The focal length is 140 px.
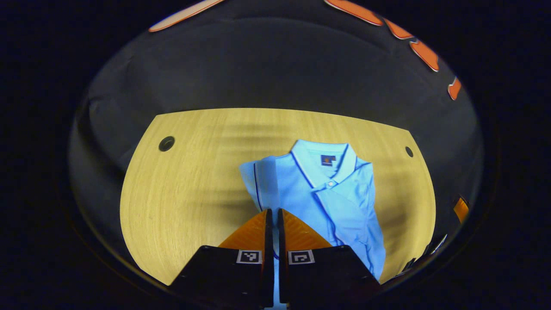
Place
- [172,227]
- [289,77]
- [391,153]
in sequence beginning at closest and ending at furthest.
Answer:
[172,227], [289,77], [391,153]

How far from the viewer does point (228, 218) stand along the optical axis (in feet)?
0.745

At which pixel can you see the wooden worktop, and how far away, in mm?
[185, 189], 250 mm

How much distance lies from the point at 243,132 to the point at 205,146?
0.107 metres

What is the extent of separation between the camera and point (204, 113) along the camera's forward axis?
0.376 m

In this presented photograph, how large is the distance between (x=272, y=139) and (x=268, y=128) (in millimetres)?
46

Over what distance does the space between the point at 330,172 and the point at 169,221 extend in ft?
1.258

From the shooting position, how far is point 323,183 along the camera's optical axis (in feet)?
0.881

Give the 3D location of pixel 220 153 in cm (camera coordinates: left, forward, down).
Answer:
(13.0, 30.8, -1.3)

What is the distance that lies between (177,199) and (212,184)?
3.73 inches

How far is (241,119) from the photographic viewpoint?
372mm

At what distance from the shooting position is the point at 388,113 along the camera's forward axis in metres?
0.342

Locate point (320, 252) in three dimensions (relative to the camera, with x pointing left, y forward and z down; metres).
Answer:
(-0.027, 0.061, 0.065)

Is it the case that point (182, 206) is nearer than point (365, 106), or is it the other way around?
point (182, 206)

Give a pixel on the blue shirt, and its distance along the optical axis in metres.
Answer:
(331, 203), 0.243 metres

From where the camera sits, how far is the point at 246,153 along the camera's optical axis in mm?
310

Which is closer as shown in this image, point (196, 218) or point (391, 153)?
point (196, 218)

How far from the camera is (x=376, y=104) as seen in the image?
313 millimetres

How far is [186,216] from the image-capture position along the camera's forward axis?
21.6 centimetres
